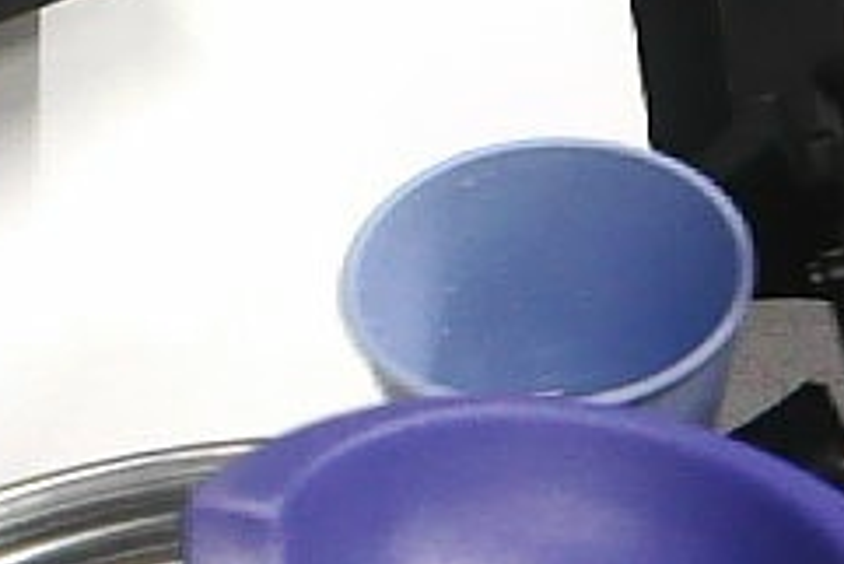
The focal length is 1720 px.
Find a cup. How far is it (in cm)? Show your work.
Position in the image: (537, 264)
Edge pixels: (347, 258), (752, 289)
Span in the image = sqrt((752 - 347)**2 + (289 - 258)**2) = 406 px
Real span ~ 8.7 cm
Depth = focal length * real span / span in the image = 1720 * 8.7 / 406 = 36.9 cm
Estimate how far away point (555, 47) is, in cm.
85.8
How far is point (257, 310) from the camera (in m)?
0.685
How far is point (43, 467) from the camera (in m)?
0.594
